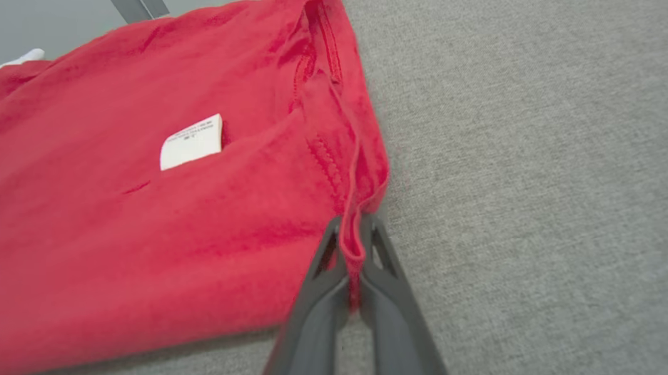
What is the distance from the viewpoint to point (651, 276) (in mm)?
103

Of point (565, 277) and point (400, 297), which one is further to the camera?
point (565, 277)

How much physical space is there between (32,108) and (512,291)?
29.3cm

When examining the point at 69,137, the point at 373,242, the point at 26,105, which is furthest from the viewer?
the point at 26,105

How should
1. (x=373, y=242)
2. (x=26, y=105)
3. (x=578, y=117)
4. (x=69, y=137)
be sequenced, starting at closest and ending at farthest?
(x=373, y=242), (x=578, y=117), (x=69, y=137), (x=26, y=105)

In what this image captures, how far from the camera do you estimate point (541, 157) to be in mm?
134

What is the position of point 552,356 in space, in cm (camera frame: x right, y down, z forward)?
(6.2, 4.8, 9.7)

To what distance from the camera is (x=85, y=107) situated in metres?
0.215

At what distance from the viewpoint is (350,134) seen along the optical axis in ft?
0.447

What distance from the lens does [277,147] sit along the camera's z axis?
5.46 inches

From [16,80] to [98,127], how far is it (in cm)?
12.3

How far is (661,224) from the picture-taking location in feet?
0.363

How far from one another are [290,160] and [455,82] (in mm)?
91

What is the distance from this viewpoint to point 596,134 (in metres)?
0.135

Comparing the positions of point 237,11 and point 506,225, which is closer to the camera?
point 506,225

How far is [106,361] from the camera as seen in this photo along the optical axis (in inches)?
4.79

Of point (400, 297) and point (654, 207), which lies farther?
point (654, 207)

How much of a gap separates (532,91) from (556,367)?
0.374 feet

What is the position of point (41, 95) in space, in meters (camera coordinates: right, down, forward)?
(-0.195, -0.062, 0.233)

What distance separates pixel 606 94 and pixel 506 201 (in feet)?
0.239

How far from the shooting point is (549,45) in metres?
0.172

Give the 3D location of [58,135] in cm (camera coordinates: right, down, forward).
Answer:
(-15.8, -3.0, 20.2)

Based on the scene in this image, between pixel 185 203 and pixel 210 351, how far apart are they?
5.5 cm
